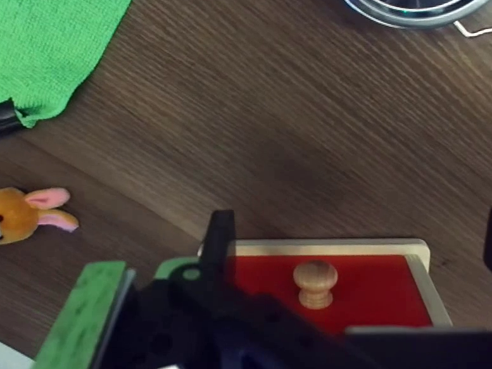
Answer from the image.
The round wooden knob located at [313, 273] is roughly 0.020 meters across.
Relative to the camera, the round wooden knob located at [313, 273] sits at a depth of 0.245 meters.
